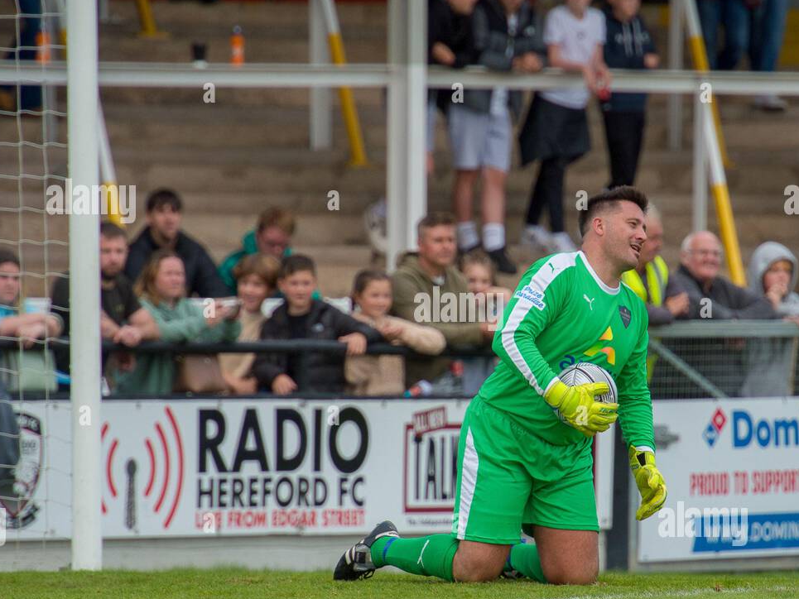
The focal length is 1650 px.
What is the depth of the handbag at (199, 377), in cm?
966.4
